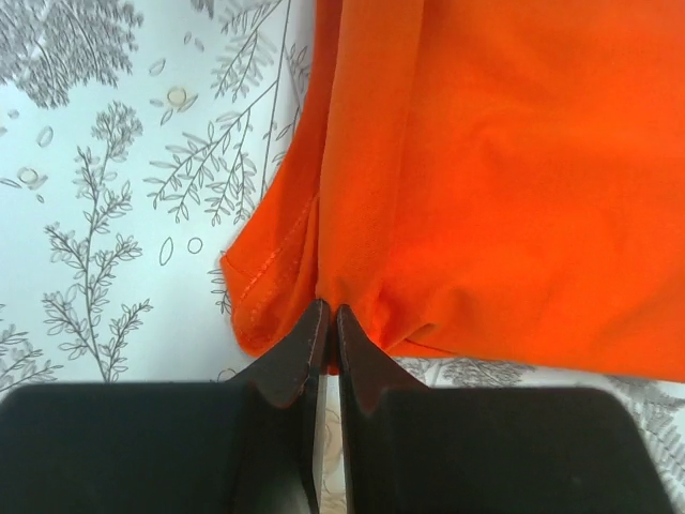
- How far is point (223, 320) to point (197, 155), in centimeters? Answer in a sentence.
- A straight line from point (223, 320) to point (197, 155) would be 6.8 cm long.
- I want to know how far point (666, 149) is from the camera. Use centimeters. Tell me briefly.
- Measured from the camera, point (666, 149) is 20.6 cm away.
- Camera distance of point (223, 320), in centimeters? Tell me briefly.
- Judging by eye, point (223, 320) is 17.0 cm from the camera.
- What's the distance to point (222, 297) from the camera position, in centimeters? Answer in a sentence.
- In this image, the depth of point (222, 297) is roughly 17.0 cm.
